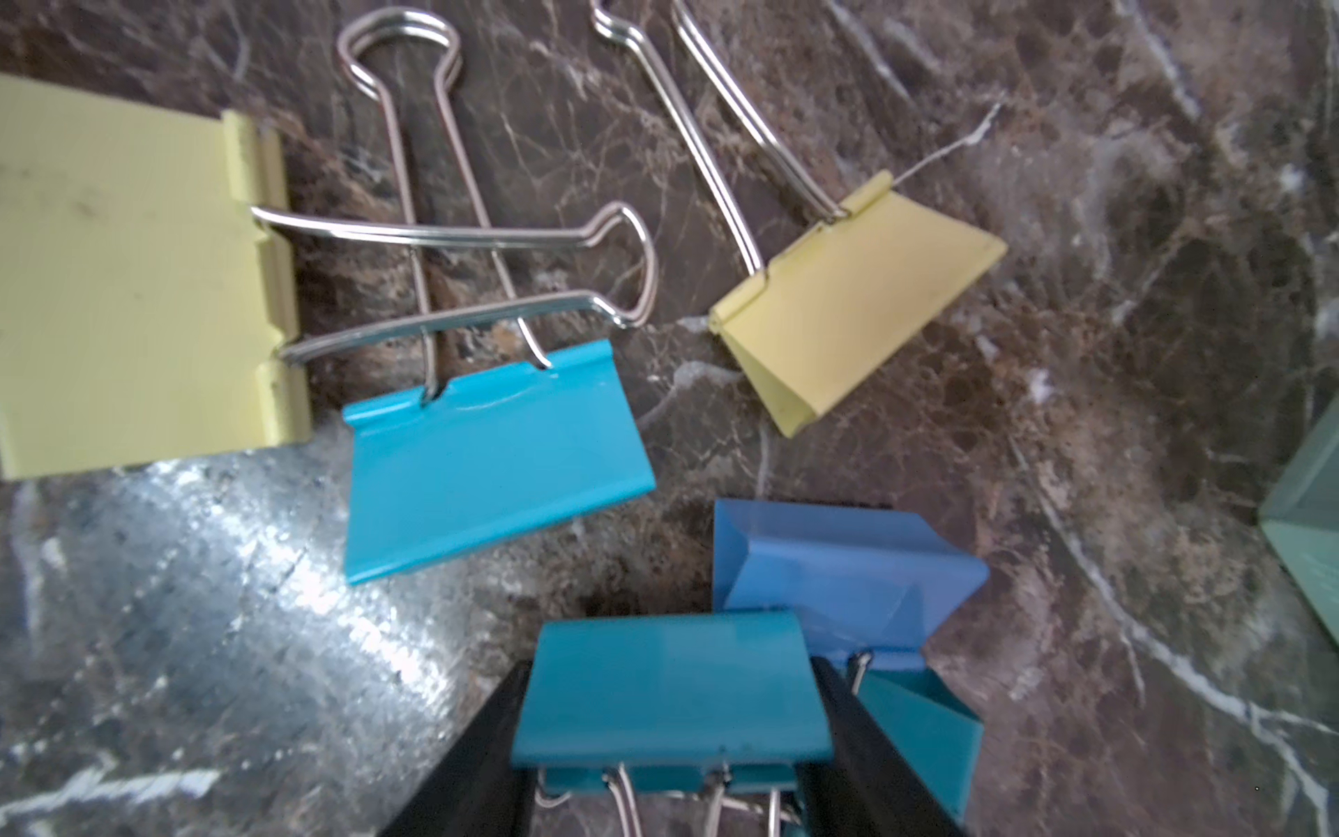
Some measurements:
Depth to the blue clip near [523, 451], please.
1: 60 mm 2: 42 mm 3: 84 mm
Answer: 3
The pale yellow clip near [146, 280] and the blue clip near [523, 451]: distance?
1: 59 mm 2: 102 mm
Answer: 1
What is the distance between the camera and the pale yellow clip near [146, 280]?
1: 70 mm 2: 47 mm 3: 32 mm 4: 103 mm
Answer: 1
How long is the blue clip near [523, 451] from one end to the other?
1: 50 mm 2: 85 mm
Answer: 1
